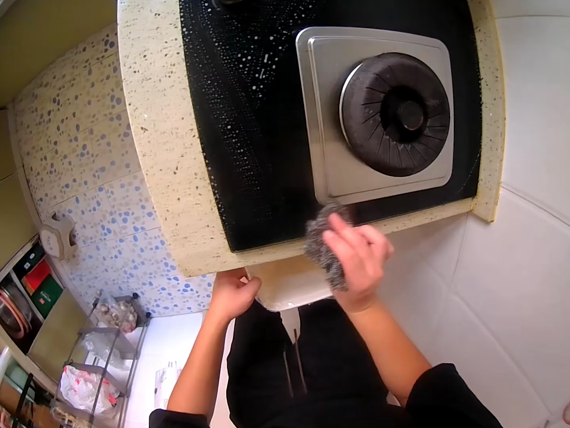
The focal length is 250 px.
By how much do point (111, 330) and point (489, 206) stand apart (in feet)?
5.118

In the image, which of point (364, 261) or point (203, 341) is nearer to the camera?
point (364, 261)

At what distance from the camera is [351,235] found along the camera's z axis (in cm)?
31.3

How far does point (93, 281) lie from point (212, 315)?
1.372 meters

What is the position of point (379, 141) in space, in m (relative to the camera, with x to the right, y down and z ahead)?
(0.107, -0.084, 0.260)

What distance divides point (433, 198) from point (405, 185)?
80mm

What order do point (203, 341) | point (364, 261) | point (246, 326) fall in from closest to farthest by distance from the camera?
point (364, 261) < point (203, 341) < point (246, 326)

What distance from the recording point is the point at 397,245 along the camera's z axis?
669 mm

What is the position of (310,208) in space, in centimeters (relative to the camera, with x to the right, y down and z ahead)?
(3.3, -0.7, 32.2)

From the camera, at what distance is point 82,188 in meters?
0.982

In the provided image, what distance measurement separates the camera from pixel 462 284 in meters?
0.452

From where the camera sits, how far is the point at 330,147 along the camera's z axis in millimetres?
292

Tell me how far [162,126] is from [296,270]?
0.416 m

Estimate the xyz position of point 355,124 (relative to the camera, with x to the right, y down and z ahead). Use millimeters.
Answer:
(77, -99, 252)

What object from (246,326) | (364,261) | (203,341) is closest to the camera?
(364,261)

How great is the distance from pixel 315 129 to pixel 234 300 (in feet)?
0.997

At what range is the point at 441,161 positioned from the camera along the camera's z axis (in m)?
0.320

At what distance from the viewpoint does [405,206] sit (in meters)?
0.349

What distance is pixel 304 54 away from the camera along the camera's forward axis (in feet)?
0.795

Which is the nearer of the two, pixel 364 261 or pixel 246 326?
pixel 364 261

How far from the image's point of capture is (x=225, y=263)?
14.07 inches

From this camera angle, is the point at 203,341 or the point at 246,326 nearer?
the point at 203,341

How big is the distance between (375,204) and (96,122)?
51.11 inches
